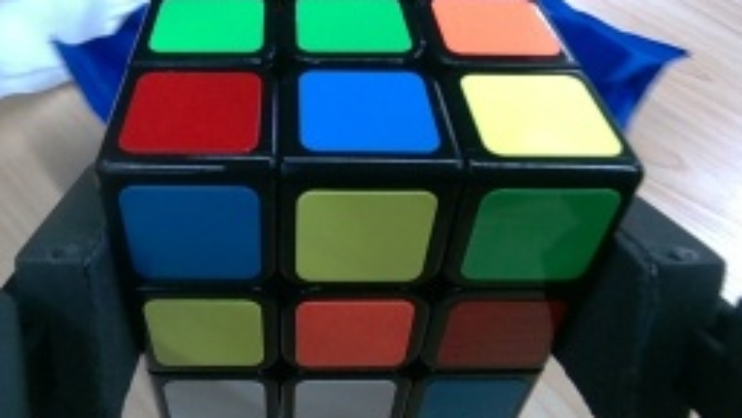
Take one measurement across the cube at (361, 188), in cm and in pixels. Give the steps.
True span ≈ 5.8 cm
Opposite edges: (102, 188), (633, 188)
Apparent span = 633 − 102 = 531 px
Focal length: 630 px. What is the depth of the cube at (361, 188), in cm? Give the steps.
Distance from the camera = focal length × true span / apparent span = 630 × 5.8 / 531 = 6.9 cm
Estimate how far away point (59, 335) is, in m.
0.068
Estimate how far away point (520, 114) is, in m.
0.073
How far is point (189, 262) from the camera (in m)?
0.075
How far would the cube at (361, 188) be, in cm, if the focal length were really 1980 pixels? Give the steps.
Distance from the camera = focal length × true span / apparent span = 1980 × 5.8 / 531 = 21.6 cm
